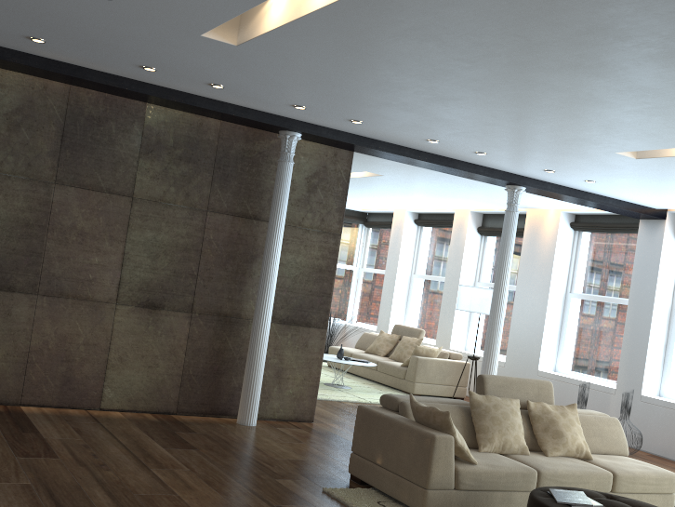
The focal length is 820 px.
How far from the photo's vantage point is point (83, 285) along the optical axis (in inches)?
291

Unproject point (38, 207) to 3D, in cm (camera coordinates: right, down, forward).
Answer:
(-265, -40, 717)

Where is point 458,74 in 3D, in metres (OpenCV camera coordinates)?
(0.80, -1.19, 5.54)

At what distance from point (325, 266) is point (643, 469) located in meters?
3.57

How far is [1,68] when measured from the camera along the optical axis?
6.92m

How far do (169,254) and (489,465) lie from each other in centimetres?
359

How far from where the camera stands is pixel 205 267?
7998 millimetres

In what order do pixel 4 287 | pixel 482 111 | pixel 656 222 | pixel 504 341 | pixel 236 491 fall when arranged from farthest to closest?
pixel 504 341, pixel 656 222, pixel 4 287, pixel 482 111, pixel 236 491

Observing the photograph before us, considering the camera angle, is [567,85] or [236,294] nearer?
[567,85]

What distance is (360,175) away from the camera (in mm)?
11592

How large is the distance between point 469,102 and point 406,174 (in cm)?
435

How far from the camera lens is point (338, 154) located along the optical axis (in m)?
8.69

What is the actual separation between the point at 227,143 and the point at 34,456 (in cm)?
362

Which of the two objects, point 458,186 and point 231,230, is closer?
point 231,230

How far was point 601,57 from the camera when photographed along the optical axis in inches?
187

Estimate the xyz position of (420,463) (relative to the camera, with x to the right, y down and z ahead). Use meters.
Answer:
(0.57, 1.45, 5.72)

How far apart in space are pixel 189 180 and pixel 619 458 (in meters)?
4.59

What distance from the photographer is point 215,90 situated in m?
7.12

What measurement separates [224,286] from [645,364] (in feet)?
18.5

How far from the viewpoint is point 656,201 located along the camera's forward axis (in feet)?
32.5

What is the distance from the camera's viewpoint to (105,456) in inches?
234

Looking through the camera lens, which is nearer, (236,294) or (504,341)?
(236,294)

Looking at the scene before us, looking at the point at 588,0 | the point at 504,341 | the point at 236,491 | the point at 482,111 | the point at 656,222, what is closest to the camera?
the point at 588,0
